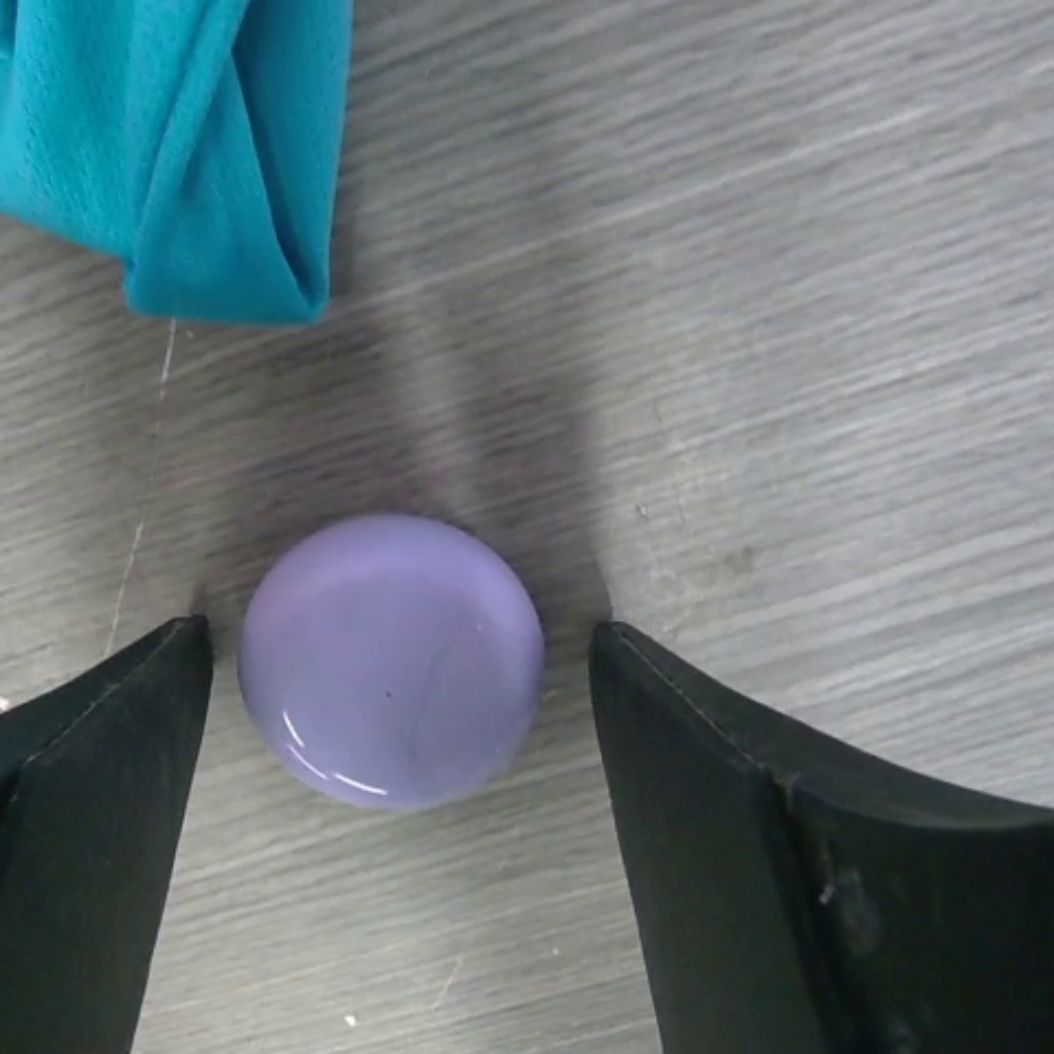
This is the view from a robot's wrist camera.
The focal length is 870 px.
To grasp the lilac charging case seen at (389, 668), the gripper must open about 1.9 in.
